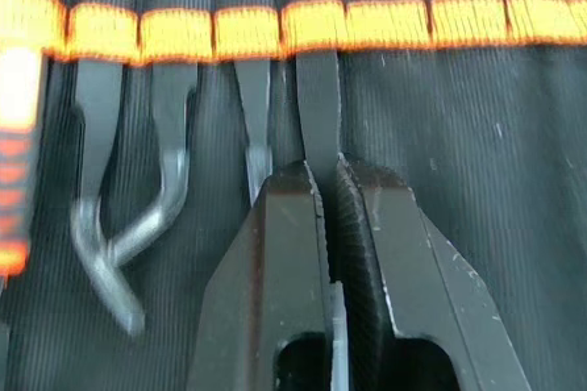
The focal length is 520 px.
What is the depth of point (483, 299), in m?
0.063
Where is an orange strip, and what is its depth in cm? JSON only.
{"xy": [387, 20], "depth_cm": 10.8}
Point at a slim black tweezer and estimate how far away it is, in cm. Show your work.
Location: (316, 105)
Opposite edges: (316, 52), (324, 196)
Apparent size = √((324 - 316)² + (196 - 52)²) = 144 px
Actual size ≈ 3.0 cm
Depth = focal length · actual size / apparent size = 520 · 3.0 / 144 = 10.8 cm
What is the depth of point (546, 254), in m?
0.096
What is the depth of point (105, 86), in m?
0.101
